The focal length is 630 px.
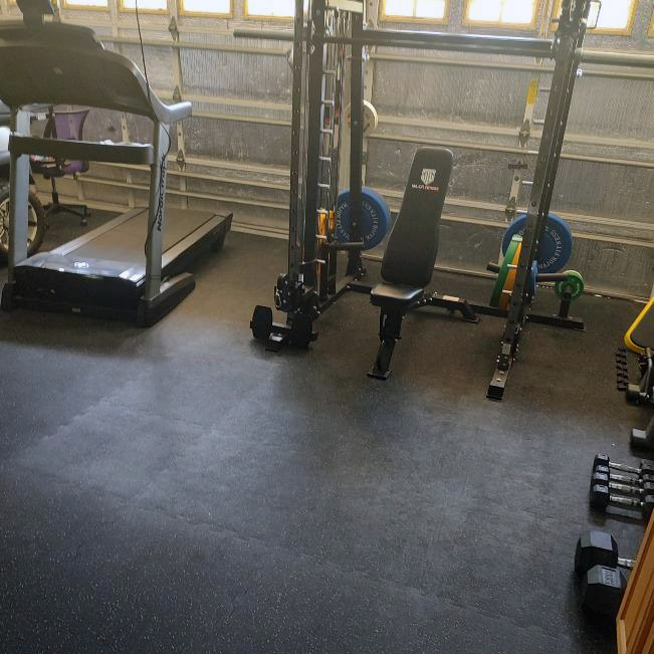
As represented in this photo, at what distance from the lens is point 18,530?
2379 millimetres

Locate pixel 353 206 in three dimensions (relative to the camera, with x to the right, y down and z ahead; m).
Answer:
(0.19, -0.86, 4.50)

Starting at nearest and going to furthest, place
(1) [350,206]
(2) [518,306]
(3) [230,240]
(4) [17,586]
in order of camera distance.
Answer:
(4) [17,586]
(2) [518,306]
(1) [350,206]
(3) [230,240]

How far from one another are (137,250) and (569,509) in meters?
3.51

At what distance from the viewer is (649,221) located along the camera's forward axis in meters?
4.86

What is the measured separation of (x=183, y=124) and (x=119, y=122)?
70 cm

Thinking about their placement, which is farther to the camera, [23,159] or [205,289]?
[205,289]

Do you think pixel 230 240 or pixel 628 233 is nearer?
pixel 628 233

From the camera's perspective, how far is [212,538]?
2.38 m

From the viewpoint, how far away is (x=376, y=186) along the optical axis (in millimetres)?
5516

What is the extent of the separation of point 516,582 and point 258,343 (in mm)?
2221

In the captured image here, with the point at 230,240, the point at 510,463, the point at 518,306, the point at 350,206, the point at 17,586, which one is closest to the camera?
the point at 17,586

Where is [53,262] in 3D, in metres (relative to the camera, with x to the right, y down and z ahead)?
(-1.85, -0.44, 4.29)

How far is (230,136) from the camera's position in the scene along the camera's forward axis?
591 centimetres

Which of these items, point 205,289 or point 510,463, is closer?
point 510,463

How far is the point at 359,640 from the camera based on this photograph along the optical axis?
6.59 feet

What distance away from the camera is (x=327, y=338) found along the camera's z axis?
4.12 m

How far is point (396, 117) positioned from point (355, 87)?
1058mm

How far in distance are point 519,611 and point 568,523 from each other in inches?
21.6

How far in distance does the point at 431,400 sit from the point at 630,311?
228 cm

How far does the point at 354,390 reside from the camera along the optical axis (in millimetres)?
3502

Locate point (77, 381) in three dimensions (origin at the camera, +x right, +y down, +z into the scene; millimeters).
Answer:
(-1354, 295, 3443)

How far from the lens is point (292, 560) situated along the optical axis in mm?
2305
